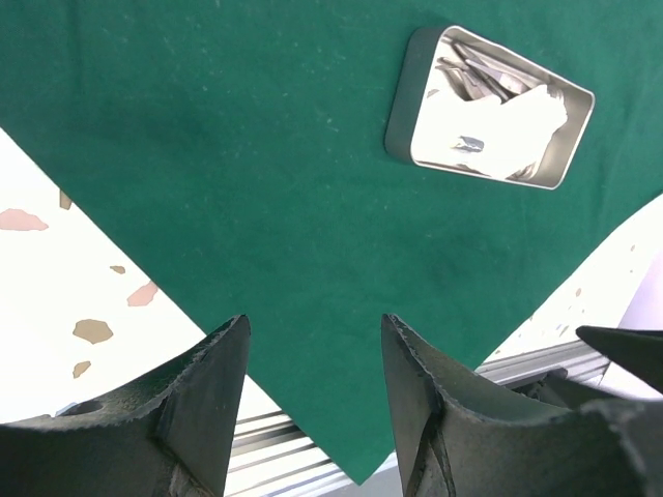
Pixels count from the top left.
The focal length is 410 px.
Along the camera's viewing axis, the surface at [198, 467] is 3.5 in out.
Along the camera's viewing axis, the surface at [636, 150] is 19.2 in out.
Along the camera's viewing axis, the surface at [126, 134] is 7.9 in out.
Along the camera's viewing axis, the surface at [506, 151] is 13.2 in out.
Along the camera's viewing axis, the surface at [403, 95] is 10.5 in out.
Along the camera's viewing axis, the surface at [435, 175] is 12.8 in out.
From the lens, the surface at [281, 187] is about 10.1 in away.
